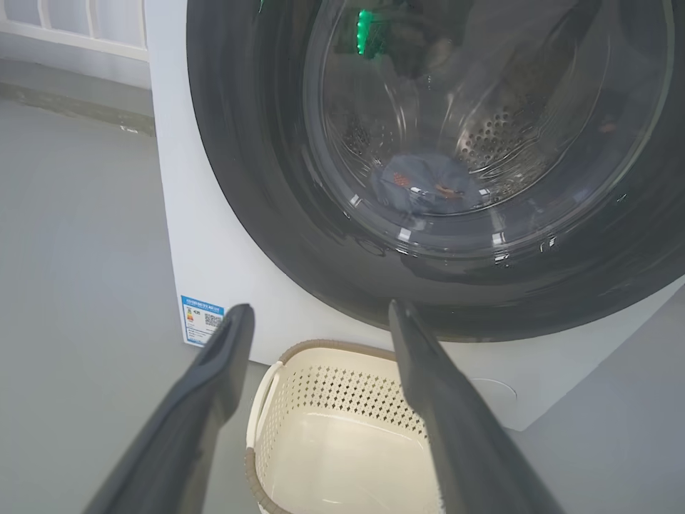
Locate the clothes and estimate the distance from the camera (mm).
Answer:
(421, 187), 410 mm

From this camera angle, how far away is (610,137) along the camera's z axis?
30.1 centimetres

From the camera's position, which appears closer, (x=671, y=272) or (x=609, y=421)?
(x=671, y=272)

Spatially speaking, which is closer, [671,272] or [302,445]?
[671,272]

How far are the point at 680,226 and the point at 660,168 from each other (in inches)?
2.09

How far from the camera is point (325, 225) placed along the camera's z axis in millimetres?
393

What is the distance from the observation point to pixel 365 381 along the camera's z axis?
1.692 ft

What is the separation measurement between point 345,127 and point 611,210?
0.26 m

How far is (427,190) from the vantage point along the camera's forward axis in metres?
0.41

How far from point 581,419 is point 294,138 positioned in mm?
685

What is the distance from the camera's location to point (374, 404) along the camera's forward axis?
0.54 metres

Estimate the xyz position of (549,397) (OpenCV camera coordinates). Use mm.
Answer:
(301, 205, 514)

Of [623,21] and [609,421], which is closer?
[623,21]

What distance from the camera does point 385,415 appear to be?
53.8 cm

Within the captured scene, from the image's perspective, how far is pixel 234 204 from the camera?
1.242ft

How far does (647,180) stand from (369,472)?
45.6cm

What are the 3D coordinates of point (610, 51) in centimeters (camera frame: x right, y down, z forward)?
(21.6, -16.5, 27.3)

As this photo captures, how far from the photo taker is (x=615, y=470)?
1.850ft
